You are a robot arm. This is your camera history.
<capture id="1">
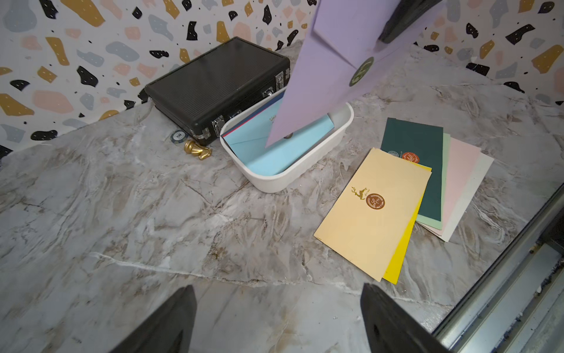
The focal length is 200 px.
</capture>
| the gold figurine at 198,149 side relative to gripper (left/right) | left |
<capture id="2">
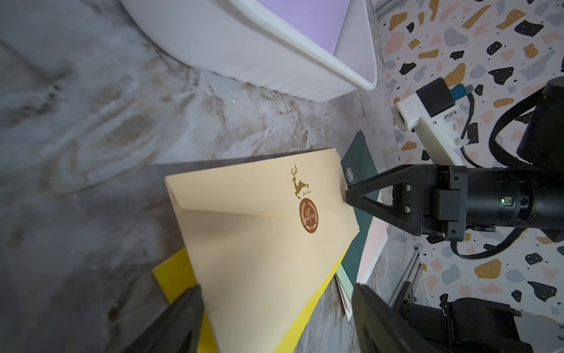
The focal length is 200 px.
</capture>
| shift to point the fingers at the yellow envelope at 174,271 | left by 5 cm; up by 1 cm |
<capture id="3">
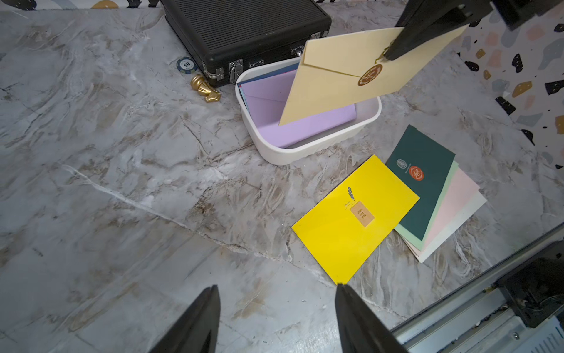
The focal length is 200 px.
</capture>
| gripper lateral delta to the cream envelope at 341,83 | right by 7 cm |
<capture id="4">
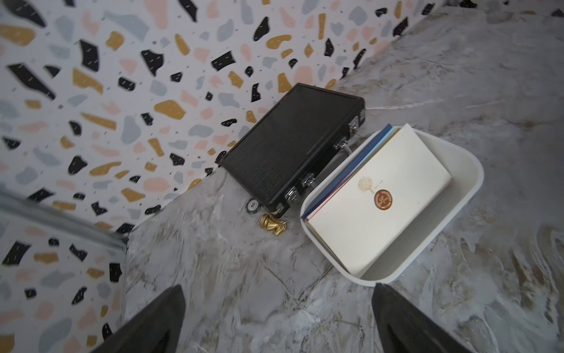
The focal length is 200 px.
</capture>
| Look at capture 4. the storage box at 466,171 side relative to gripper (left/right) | right |
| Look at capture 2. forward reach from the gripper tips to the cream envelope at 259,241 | 4 cm |
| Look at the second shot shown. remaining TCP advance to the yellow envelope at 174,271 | 1 cm |
